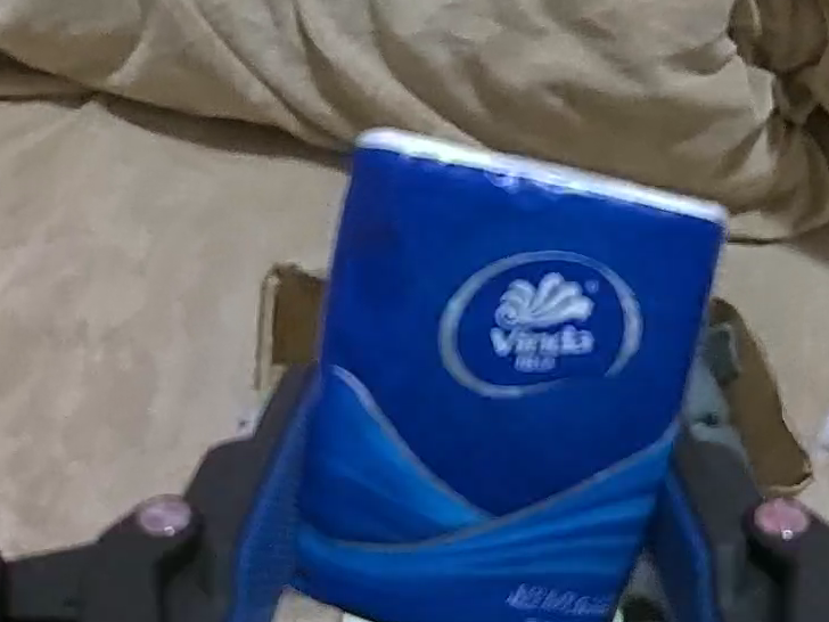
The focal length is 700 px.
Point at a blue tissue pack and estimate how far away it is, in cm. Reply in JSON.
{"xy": [514, 316], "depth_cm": 9.3}
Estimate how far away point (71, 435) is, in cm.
28.0
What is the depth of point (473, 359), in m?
0.094
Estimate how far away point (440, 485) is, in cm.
9.5
